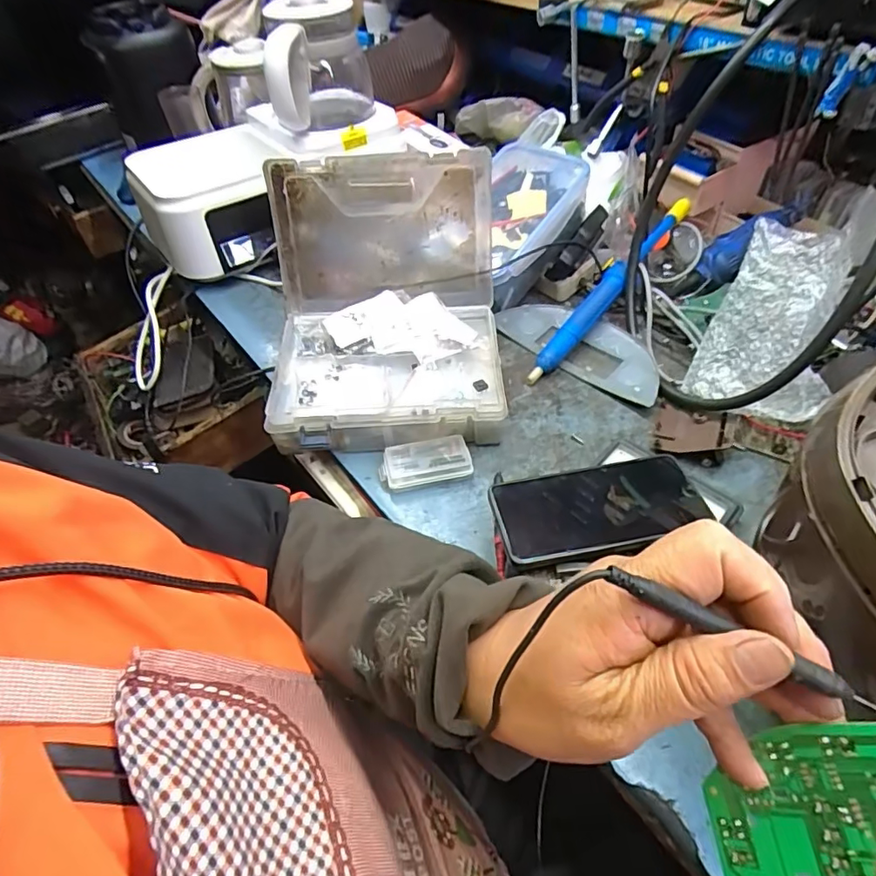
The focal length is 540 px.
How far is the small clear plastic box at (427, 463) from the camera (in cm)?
51.8
